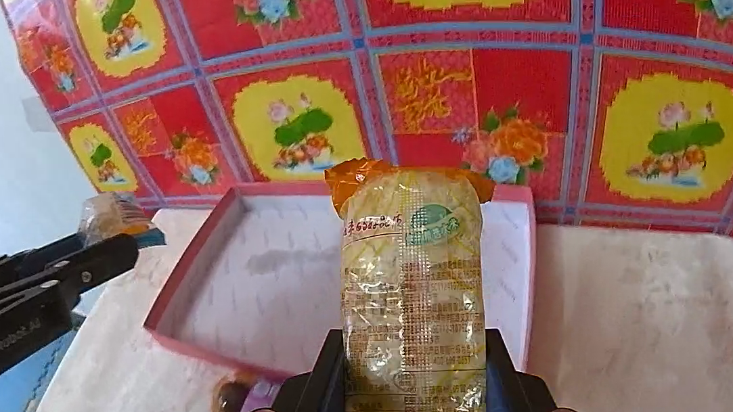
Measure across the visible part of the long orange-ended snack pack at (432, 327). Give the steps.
Physical span ≈ 3.7 cm
Edges: (344, 332), (484, 325)
Span in pixels = √((484 − 344)² + (332 − 325)²) = 140 px
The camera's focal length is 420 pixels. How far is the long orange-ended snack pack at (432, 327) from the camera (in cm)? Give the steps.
Distance = focal length × physical span / span in pixels = 420 × 3.7 / 140 = 11.1 cm
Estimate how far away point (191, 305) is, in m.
0.319
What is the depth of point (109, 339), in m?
0.301
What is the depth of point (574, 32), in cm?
22.1
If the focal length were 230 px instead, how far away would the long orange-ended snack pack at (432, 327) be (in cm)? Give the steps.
Distance = focal length × physical span / span in pixels = 230 × 3.7 / 140 = 6.1 cm
